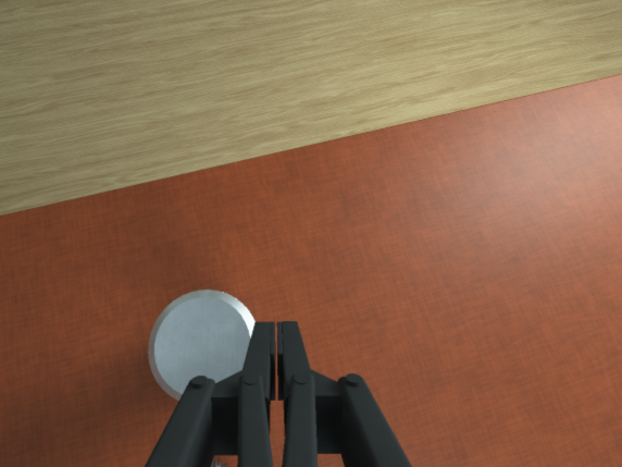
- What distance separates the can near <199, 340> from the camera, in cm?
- 16.1 cm
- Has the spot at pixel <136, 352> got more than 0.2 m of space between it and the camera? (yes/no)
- Yes
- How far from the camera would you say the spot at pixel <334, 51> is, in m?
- 1.242 m
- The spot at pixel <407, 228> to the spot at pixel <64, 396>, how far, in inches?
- 12.7 in
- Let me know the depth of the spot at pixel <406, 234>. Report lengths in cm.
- 33.7 cm
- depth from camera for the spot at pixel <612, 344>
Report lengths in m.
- 0.338 m
